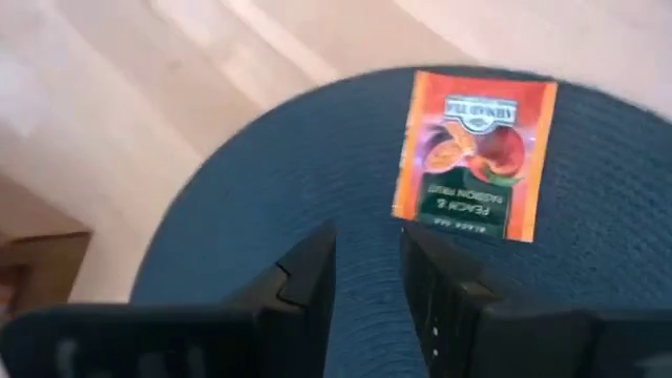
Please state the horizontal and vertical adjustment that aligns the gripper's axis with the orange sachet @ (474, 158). right: 59 mm, up: 9 mm
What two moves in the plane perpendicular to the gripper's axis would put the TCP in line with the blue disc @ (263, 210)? left: 54 mm, down: 28 mm
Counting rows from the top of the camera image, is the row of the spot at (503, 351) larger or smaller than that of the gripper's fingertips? larger
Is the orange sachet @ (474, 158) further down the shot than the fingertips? no
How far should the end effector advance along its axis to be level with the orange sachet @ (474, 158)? 72 mm
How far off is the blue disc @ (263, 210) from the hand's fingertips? 108 mm
